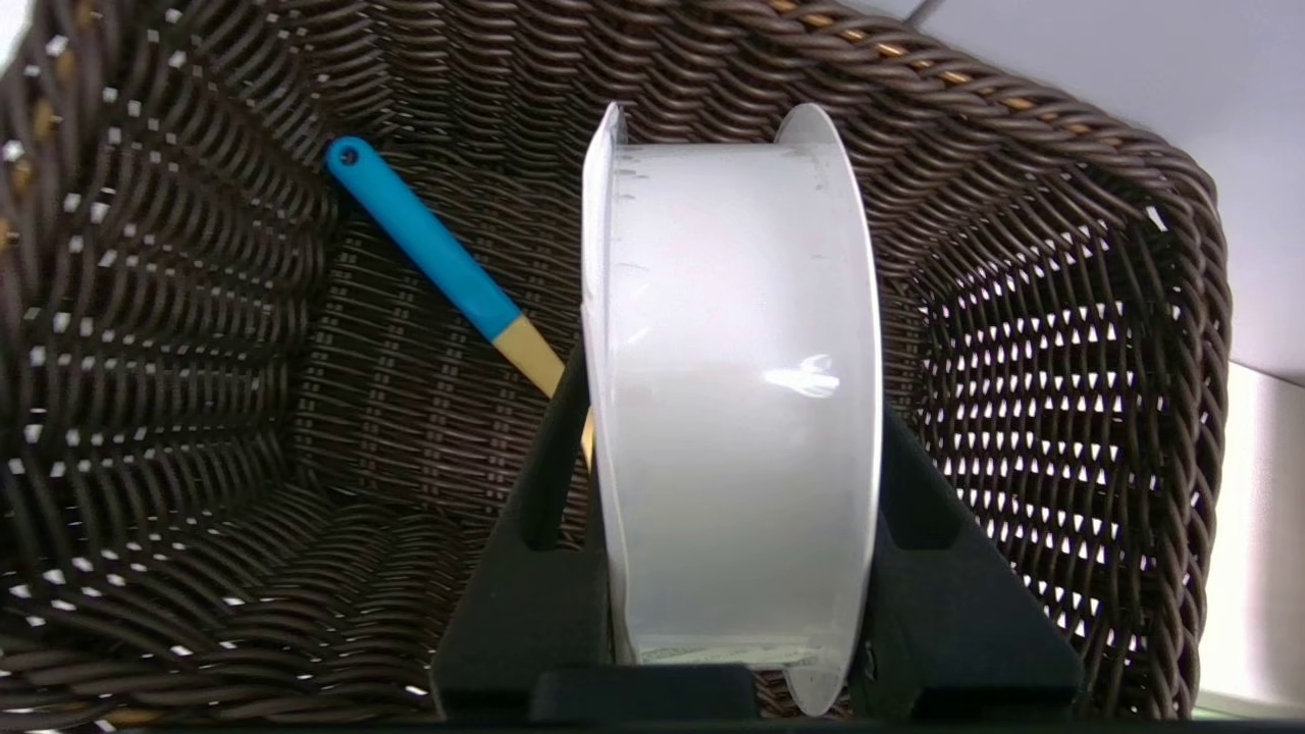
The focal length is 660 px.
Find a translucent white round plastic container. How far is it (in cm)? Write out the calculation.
Pixel: (731, 307)
Endpoints: (594, 409), (881, 409)
Apparent size = 881 - 594 = 287 px
Physical size ≈ 3.4 cm
Distance from the camera = focal length * physical size / apparent size = 660 * 3.4 / 287 = 7.8 cm
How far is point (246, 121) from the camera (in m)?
0.18
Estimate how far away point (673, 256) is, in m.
0.08
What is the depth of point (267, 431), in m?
0.21
